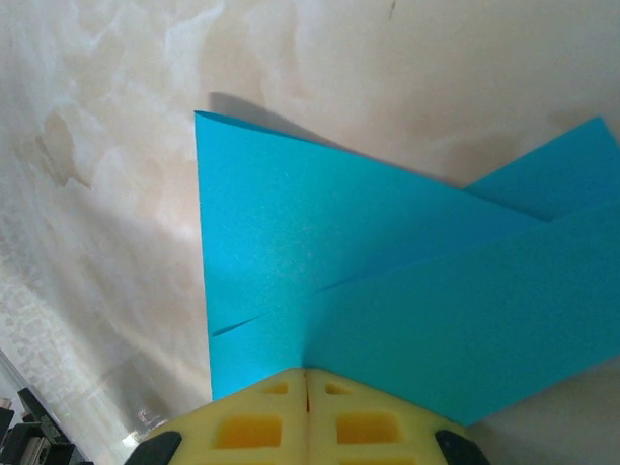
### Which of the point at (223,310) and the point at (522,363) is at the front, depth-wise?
point at (522,363)

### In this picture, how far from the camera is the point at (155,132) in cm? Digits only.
10.0

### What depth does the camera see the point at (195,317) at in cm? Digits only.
12.0

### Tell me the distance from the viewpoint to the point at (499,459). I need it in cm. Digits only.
6.5

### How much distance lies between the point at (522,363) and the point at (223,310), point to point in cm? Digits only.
6.7

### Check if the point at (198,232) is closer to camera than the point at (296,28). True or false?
false

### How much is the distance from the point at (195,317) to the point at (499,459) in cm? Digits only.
8.7

